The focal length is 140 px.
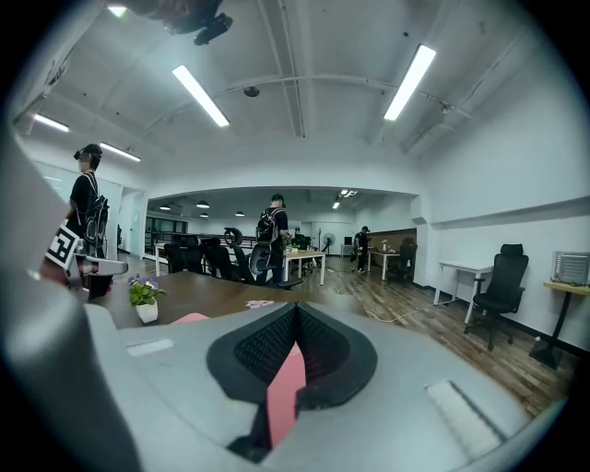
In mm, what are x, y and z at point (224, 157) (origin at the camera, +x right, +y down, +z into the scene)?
(-1810, -1895, 2954)

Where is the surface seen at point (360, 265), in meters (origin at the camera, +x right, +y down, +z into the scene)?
(2.029, 1.015, 4.130)

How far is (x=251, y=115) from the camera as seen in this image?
226.4 cm

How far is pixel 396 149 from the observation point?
2513 mm

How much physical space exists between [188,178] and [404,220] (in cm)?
607.6

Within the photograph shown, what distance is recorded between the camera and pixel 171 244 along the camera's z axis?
1318mm

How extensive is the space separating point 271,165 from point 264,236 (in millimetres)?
1866

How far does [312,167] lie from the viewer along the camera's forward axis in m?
2.77

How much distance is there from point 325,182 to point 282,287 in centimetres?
233.0

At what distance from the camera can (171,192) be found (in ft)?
10.30

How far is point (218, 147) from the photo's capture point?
2.94 m

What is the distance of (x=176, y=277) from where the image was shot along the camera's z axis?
28.02 inches

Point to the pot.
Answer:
(145, 300)

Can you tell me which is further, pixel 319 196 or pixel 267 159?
pixel 319 196

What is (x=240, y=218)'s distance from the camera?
4.91 m

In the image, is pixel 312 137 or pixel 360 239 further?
pixel 360 239

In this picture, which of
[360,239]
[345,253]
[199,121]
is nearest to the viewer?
[199,121]

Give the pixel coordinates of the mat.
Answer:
(190,318)

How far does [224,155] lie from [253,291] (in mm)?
3570
